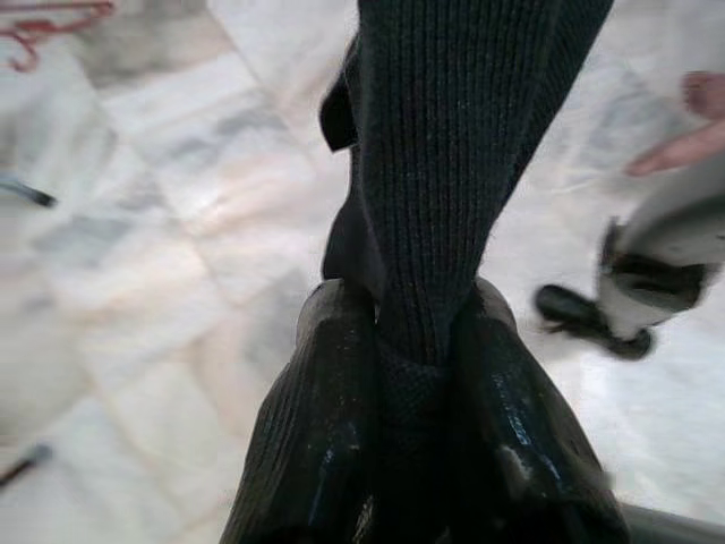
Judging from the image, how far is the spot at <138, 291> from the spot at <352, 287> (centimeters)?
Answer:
Somewhere around 84.1 centimeters.
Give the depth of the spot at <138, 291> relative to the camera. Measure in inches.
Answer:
32.0 inches.
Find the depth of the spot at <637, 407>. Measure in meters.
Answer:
Roughly 0.683 meters.
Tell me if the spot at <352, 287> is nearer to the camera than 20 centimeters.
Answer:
yes
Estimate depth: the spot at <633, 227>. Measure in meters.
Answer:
Maybe 0.337 meters.
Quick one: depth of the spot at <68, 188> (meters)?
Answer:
Looks like 0.876 meters.
